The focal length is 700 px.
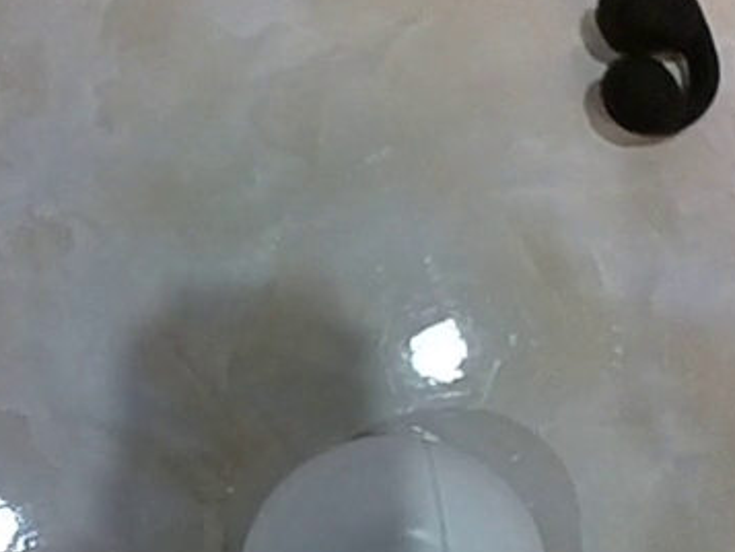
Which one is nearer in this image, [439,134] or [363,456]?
[363,456]

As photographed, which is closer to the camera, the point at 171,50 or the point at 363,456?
the point at 363,456

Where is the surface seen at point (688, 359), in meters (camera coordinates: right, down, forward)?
(0.051, 0.013, 0.103)

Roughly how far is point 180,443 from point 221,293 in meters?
0.023

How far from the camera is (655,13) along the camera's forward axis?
0.103m

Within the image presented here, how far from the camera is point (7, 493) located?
9.7 centimetres

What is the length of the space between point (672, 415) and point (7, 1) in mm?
134

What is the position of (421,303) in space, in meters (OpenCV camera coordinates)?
(0.008, 0.004, 0.103)

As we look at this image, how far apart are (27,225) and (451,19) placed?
3.01 inches

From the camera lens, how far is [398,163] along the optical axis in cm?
10.7

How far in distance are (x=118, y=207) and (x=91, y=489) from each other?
43mm

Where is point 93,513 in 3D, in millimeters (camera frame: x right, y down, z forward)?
(-42, 36, 97)

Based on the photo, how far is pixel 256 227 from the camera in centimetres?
10.4

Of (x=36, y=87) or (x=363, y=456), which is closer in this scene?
(x=363, y=456)

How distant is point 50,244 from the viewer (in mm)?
103

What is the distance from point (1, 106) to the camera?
10.7 cm

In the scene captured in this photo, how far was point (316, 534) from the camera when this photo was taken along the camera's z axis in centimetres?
7.9

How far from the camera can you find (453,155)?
107 millimetres

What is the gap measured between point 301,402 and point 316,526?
0.077ft

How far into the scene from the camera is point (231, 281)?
103 millimetres
